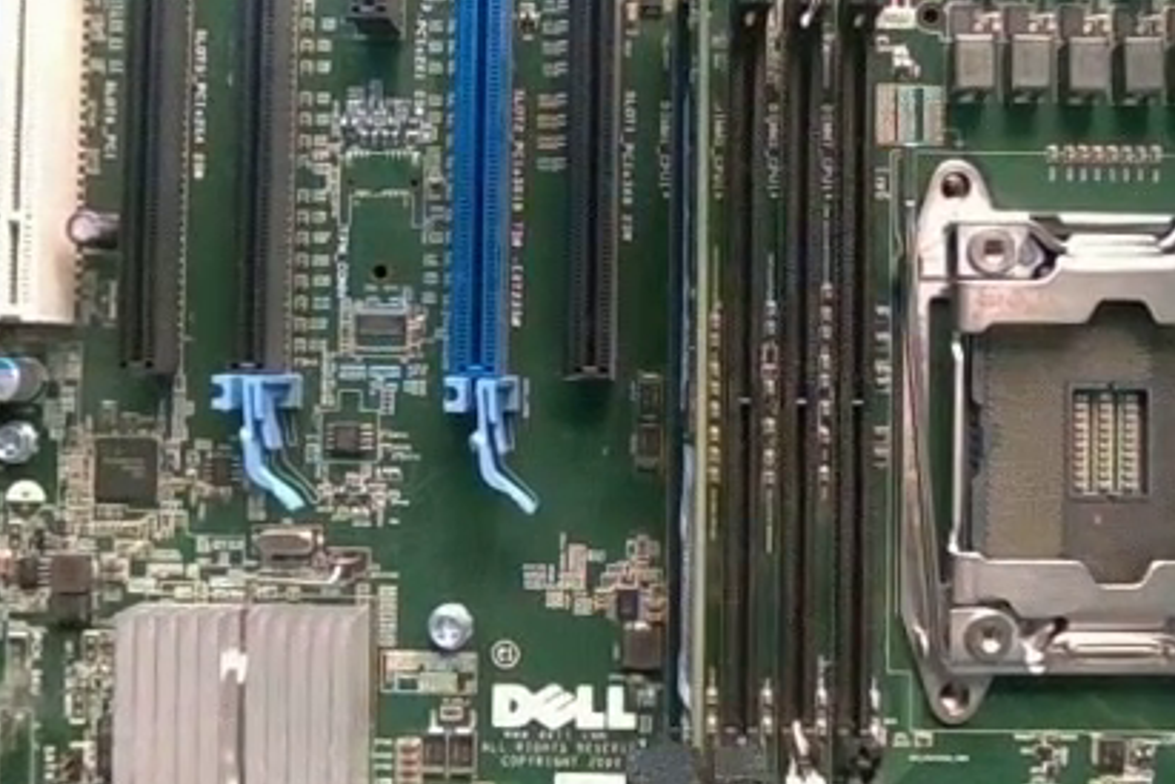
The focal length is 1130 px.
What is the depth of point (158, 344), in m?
0.203
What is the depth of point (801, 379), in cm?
20.8
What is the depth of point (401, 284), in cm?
21.1
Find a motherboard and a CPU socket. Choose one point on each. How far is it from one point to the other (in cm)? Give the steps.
Motherboard: pixel (741, 213), depth ≈ 20.9 cm
CPU socket: pixel (1102, 527), depth ≈ 20.6 cm
Offset in the image plane ≈ 8.8 cm
Depth offset = 20.9 - 20.6 = 0.3 cm
Total distance = √(offset in the image plane² + depth offset²) = √(8.8² + 0.3²) = 8.8 cm
